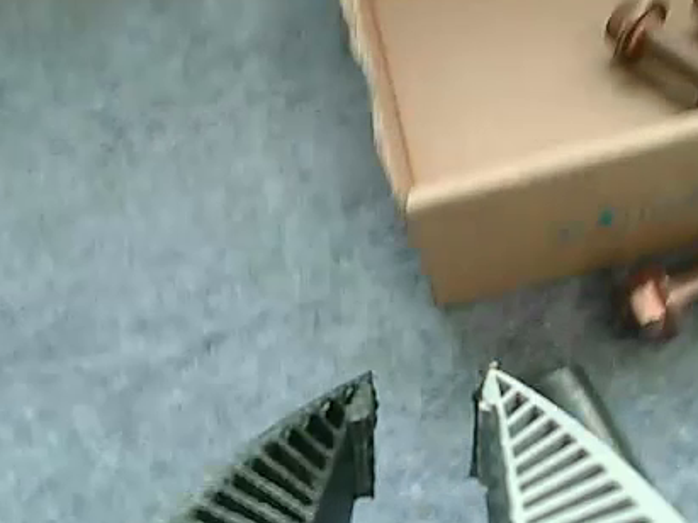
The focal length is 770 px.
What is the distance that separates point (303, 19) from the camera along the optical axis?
0.283 metres

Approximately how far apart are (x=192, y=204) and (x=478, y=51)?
4.14 inches

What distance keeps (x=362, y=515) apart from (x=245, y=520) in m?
0.103

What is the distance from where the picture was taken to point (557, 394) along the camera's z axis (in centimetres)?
17.7

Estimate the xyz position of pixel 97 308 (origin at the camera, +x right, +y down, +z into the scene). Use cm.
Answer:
(-7.7, 1.5, 24.6)

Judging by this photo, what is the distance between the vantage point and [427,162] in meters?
0.232

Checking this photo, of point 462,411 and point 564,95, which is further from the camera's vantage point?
point 564,95

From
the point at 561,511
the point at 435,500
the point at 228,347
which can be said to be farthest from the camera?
the point at 228,347

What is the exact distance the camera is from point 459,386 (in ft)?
0.659

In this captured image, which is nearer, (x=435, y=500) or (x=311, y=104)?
(x=435, y=500)

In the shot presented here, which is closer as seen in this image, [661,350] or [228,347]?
[661,350]

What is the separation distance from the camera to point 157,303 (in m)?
0.241

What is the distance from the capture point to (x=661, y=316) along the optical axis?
18.1 cm

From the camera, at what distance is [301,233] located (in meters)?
0.238

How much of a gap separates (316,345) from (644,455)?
9.2cm

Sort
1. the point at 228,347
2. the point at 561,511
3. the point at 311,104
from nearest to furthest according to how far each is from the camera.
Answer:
the point at 561,511
the point at 228,347
the point at 311,104

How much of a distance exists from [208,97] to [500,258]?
0.442 feet

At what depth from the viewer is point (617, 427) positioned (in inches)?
6.91

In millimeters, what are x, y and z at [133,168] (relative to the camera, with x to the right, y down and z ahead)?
(-73, -31, 270)

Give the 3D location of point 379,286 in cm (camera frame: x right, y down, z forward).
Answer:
(0.9, 0.7, 22.2)

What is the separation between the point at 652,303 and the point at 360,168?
4.01 inches

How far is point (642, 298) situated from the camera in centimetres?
18.2

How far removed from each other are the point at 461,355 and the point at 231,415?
6.6 cm
